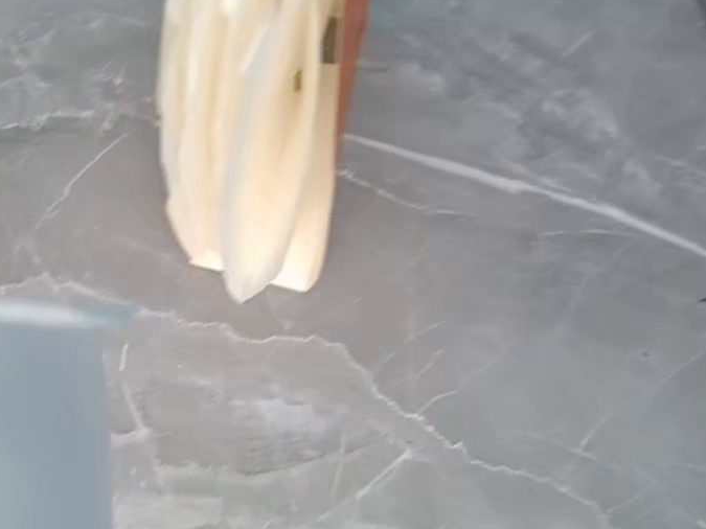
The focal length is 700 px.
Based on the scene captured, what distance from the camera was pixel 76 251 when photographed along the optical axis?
328 mm

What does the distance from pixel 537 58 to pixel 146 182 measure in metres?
0.18

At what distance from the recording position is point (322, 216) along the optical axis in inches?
11.21

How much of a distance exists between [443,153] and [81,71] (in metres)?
0.18

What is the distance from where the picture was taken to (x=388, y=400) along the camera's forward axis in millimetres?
333

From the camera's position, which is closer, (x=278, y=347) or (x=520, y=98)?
(x=278, y=347)

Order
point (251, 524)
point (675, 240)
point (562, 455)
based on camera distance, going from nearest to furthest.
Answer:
point (251, 524) < point (562, 455) < point (675, 240)

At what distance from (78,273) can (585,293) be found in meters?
0.22

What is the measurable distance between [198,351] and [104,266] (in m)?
0.06

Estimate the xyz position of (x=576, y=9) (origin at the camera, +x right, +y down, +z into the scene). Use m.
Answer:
(0.091, -0.106, 0.375)

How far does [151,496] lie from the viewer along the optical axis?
31.2cm

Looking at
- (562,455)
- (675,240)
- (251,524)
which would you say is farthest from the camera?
(675,240)

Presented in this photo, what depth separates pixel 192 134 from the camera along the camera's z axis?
0.26 metres

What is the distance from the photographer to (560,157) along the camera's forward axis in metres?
0.36

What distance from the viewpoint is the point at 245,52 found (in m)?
0.24

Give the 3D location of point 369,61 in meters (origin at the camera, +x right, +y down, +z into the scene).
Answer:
(0.003, -0.090, 0.361)

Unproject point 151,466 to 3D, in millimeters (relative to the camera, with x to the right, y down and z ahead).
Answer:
(-92, 88, 314)

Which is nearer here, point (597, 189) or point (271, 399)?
point (271, 399)

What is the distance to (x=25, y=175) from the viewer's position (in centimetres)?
33.2

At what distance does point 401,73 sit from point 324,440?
0.537ft

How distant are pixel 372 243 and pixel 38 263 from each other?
0.16 meters

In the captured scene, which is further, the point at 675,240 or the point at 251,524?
the point at 675,240

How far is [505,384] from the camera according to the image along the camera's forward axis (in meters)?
0.34
